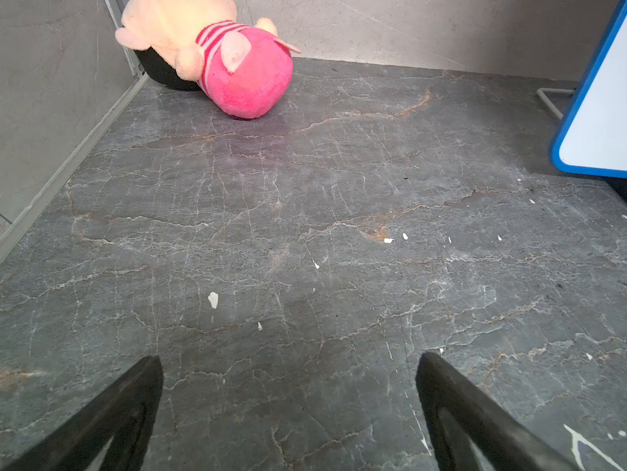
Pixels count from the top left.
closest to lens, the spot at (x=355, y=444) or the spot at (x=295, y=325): spot at (x=355, y=444)
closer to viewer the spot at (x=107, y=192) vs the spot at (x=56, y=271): spot at (x=56, y=271)
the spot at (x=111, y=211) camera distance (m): 0.190
